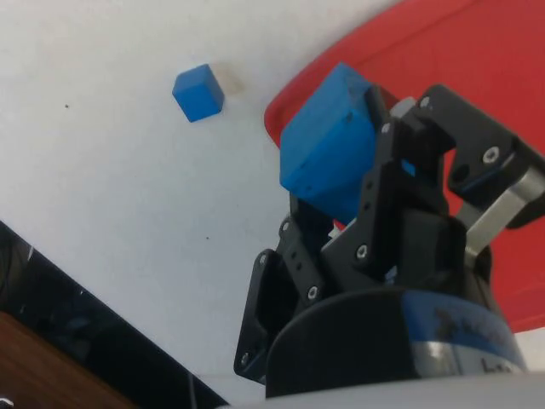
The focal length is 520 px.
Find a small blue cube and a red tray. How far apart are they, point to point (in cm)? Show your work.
Small blue cube: pixel (197, 93), depth ≈ 39.7 cm
Red tray: pixel (479, 47), depth ≈ 38.6 cm
Offset in the image plane ≈ 21.2 cm
Depth offset = 39.7 - 38.6 = 1.1 cm
Straight-line distance = √(offset in the image plane² + depth offset²) = √(21.2² + 1.1²) = 21.2 cm
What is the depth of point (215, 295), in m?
0.60
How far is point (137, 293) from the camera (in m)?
0.61
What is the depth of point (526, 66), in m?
0.39
